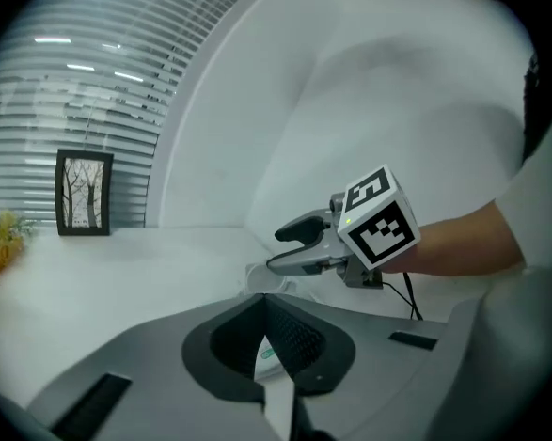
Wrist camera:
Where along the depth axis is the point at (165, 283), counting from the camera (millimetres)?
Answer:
Estimated at 190 mm.
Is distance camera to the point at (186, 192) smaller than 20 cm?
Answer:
no
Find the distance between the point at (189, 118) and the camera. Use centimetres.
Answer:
I'd say 24.0 cm.
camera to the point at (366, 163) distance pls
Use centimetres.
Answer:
About 29.3 cm from the camera.
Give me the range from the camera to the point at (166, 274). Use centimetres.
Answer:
About 20.7 cm.
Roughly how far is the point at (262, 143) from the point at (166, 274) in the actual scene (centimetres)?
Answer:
Straight line: 42.2 cm.
